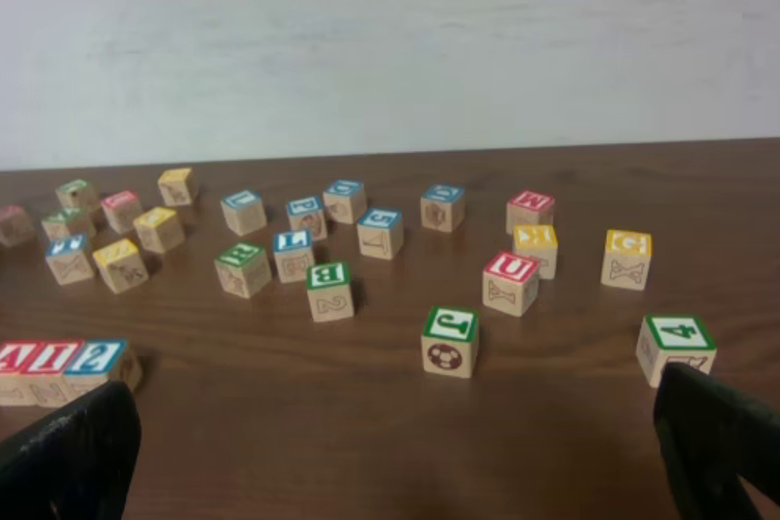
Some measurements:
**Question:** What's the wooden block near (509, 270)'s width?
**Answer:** approx. 39 mm

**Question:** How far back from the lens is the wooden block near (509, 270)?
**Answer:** approx. 354 mm

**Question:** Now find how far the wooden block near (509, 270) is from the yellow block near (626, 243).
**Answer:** approx. 91 mm

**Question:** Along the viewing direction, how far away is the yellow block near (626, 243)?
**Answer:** approx. 369 mm

